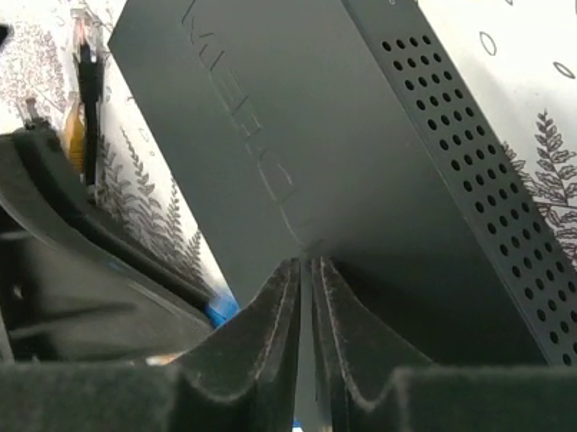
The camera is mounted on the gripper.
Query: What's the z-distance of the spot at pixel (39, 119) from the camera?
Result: The spot at pixel (39, 119) sits about 0.335 m away.
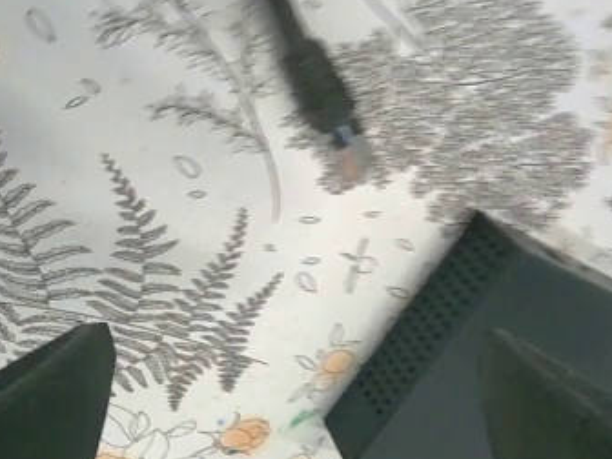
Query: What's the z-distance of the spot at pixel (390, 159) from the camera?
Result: The spot at pixel (390, 159) sits about 0.218 m away.
